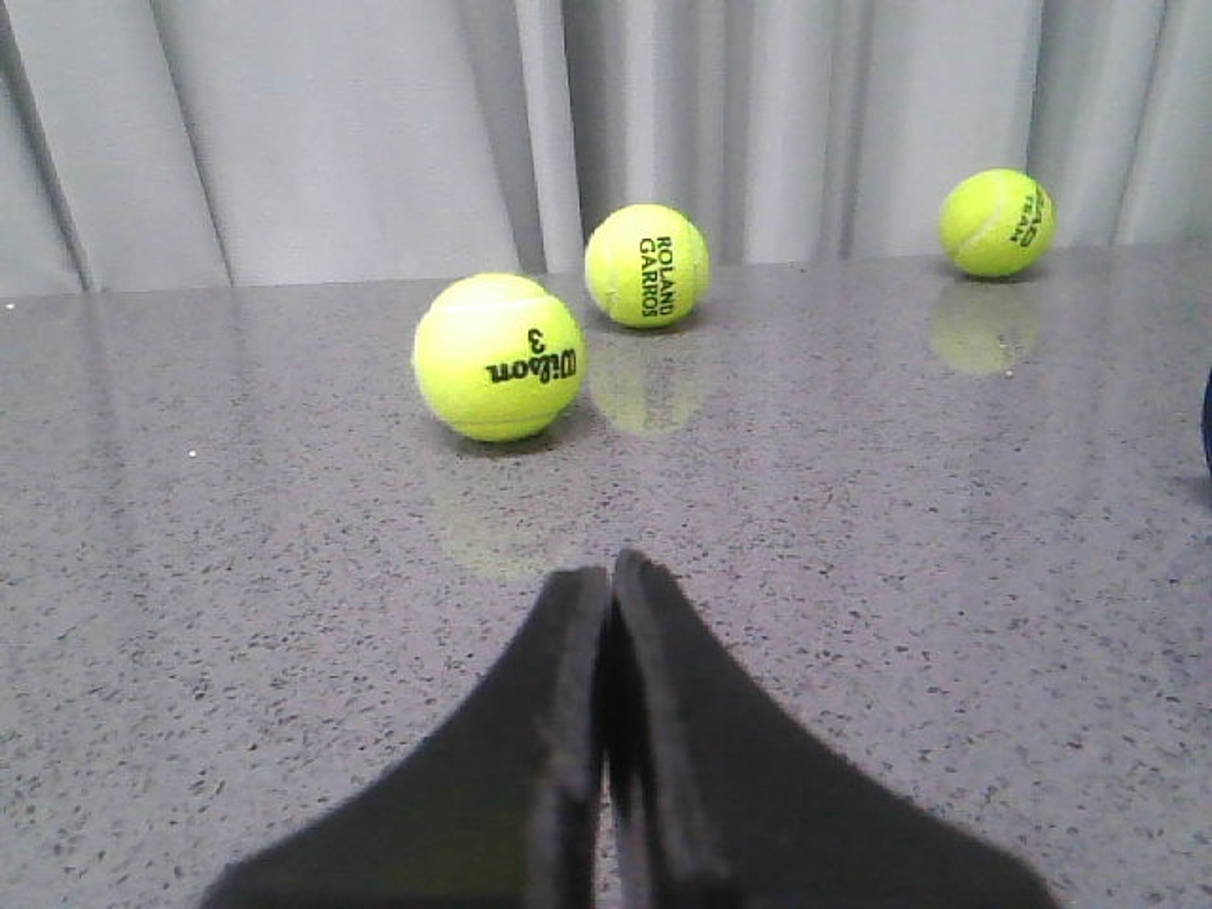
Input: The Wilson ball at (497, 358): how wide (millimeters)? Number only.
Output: 68
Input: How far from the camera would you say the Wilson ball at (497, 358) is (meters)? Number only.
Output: 0.346
